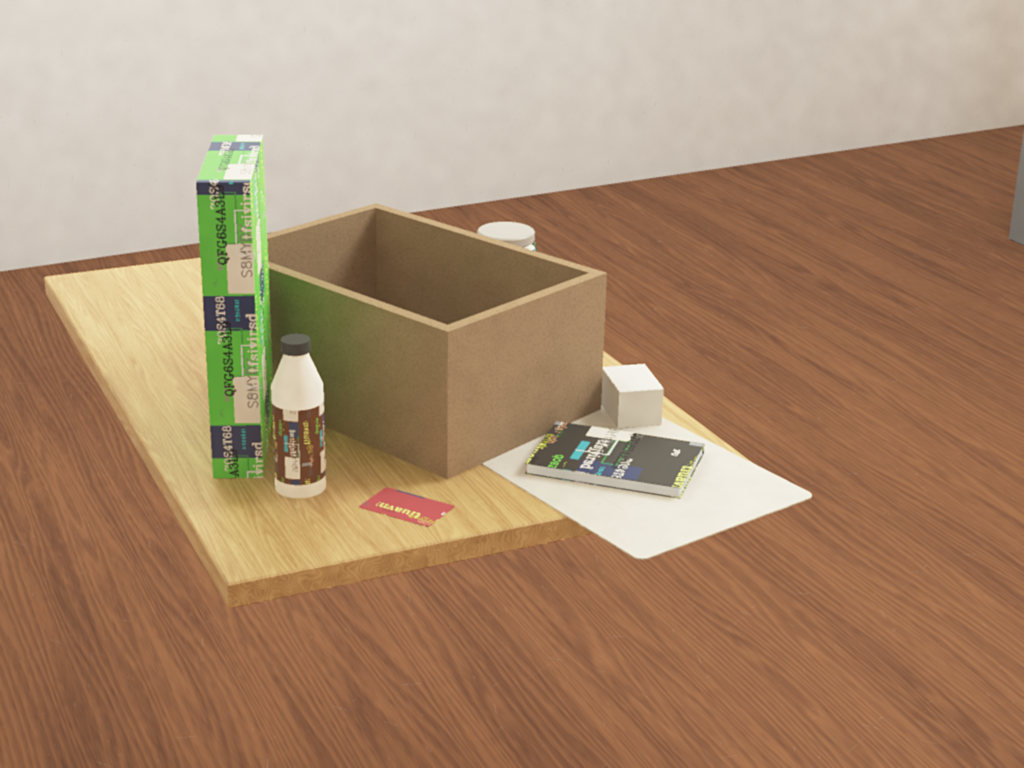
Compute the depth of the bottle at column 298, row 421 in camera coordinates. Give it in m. 1.73 m
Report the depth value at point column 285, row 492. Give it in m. 1.76 m
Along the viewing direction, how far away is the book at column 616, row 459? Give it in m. 1.82 m
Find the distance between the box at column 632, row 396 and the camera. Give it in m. 1.92 m
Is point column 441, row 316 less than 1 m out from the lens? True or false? false
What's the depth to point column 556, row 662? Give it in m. 2.82 m
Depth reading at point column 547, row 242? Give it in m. 4.89 m
